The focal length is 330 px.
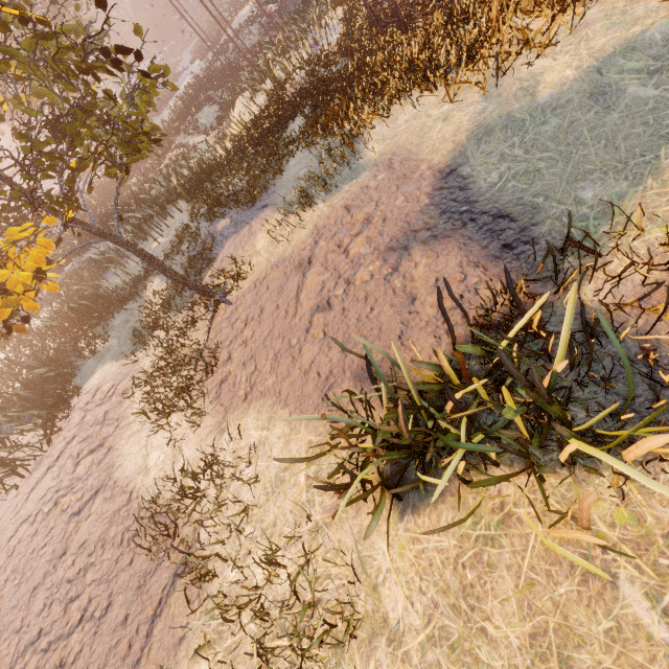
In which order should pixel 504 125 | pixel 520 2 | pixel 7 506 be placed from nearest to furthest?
pixel 504 125
pixel 520 2
pixel 7 506

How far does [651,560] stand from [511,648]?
1169 mm

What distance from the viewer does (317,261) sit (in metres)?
6.19

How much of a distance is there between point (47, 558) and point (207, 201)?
1009cm

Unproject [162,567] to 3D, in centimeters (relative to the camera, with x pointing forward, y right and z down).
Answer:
(472, -243, 328)

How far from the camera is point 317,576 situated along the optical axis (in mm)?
3240

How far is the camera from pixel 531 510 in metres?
2.76

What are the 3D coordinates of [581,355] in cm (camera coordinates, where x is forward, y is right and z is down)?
(286, 211, 18)

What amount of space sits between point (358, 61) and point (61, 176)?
10700 millimetres

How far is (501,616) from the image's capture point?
258cm

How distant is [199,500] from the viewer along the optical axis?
5016 millimetres

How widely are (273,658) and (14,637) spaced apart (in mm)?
4649

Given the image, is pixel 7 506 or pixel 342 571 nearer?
pixel 342 571

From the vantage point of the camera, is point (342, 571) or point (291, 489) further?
point (291, 489)

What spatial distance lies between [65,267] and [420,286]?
2228cm

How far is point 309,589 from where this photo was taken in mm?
3543

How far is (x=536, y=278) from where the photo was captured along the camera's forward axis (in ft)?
11.7

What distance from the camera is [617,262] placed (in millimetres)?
3162

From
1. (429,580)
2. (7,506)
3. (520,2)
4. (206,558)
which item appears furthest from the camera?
(7,506)

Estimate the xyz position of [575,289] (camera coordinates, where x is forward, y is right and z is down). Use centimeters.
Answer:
(237, 171, -32)

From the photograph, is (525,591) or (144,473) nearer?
(525,591)

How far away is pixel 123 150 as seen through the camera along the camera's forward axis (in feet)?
16.4

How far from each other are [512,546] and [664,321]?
2234 mm
